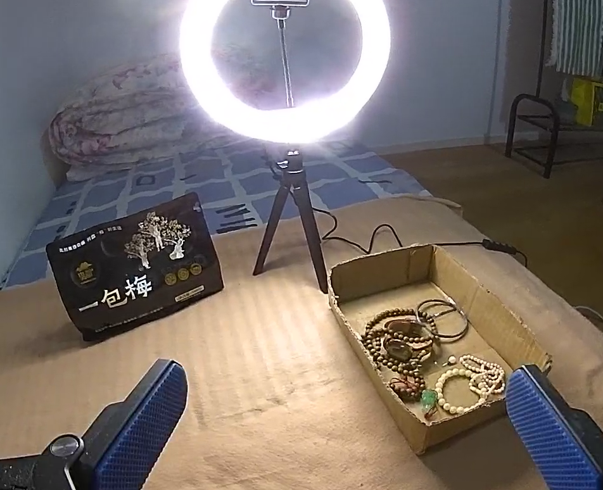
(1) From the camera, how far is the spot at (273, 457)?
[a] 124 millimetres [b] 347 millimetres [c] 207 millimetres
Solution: [b]
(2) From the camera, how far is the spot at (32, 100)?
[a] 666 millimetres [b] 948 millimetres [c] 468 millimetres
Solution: [b]
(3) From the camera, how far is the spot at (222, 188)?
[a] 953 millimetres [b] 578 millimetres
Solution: [a]
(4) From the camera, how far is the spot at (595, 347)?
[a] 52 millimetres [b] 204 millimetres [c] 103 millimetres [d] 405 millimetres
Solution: [d]
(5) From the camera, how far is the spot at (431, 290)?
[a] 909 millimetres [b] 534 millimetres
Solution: [b]
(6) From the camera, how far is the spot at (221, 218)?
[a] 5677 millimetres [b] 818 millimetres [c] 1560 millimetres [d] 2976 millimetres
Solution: [b]
